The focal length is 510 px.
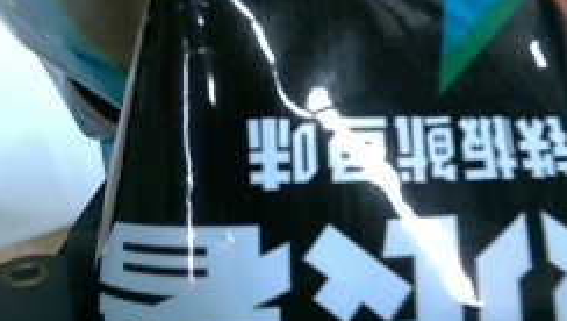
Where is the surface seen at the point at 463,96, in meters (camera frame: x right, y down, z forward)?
(0.023, -0.008, 0.066)

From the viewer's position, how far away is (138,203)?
0.208ft

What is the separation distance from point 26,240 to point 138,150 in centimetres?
23.3

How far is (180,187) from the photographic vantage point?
0.062 meters

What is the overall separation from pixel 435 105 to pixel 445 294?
23 mm

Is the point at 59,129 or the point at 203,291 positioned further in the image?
the point at 59,129

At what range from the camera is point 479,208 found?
0.065m

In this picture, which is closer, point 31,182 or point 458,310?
point 458,310

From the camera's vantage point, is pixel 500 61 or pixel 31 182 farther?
pixel 31 182

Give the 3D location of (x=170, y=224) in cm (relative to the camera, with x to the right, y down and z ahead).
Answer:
(-1.4, 0.8, 6.2)

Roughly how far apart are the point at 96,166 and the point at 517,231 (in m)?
0.267

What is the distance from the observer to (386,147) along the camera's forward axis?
6.4 cm

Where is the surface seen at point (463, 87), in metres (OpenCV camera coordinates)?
(0.023, -0.009, 0.066)

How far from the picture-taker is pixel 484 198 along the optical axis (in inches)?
2.55

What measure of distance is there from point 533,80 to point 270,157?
3.6cm

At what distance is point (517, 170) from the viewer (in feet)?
0.215

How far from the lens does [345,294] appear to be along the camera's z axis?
0.062 metres

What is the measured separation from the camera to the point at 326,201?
6.2 centimetres

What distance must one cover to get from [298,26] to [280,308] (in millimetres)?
35

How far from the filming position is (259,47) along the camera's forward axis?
0.205 ft

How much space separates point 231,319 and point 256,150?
21 mm
